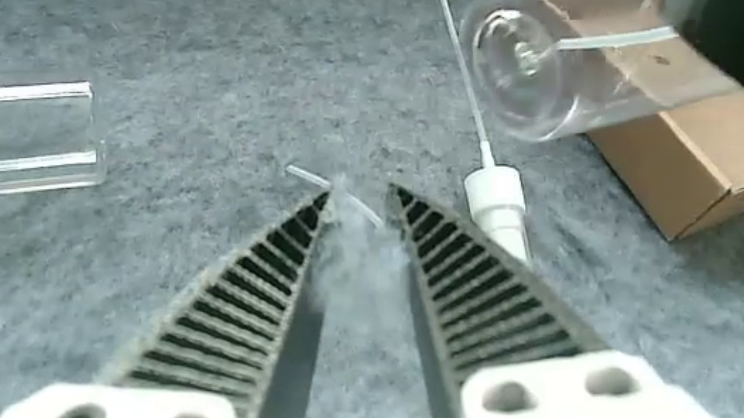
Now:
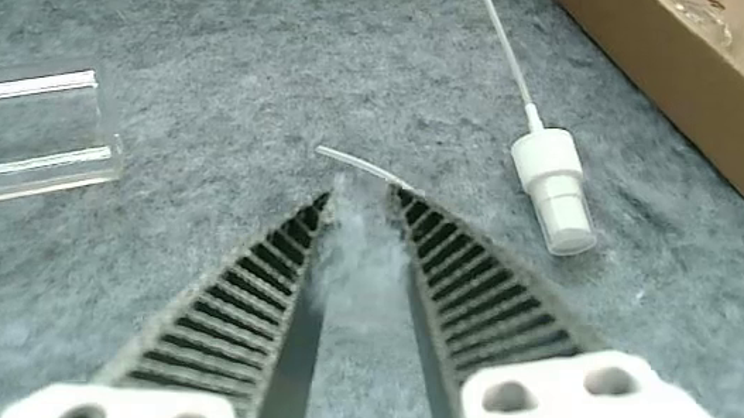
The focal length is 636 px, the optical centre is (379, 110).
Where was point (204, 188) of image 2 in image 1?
[179, 197]
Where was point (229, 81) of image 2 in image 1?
[211, 97]
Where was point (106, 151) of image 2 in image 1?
[92, 156]
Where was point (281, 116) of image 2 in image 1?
[256, 134]
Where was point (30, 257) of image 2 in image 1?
[10, 252]
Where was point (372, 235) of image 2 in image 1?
moved
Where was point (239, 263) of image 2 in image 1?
on the gripper
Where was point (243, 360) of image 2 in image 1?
on the gripper
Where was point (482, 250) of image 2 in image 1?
on the gripper
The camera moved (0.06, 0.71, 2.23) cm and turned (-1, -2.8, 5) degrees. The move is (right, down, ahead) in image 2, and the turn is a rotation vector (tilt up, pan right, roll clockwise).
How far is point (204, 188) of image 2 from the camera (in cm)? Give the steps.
In image 1: (179, 197)
Lens distortion: small
Corrected for the turn = (179, 197) rotated by (1, 2.8, -5) degrees = (221, 200)
Parallax in x = 221 - 204 = 17 px
Pixels from centre = 221 - 379 = -158 px
Depth = (focal length × move right - pixels from centre × move ahead) / parallax = (636 × 0.06 - (-158) × 2.23) / 17 = (38.16 - (-352.34)) / 17 = 390.5 / 17 = 23.0 cm
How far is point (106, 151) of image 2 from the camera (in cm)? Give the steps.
In image 1: (92, 156)
Lens distortion: small
Corrected for the turn = (92, 156) rotated by (1, 2.8, -5) degrees = (133, 167)
Parallax in x = 133 - 106 = 27 px
Pixels from centre = 133 - 379 = -246 px
Depth = (focal length × move right - pixels from centre × move ahead) / parallax = (636 × 0.06 - (-246) × 2.23) / 27 = (38.16 - (-548.58)) / 27 = 586.74 / 27 = 21.7 cm
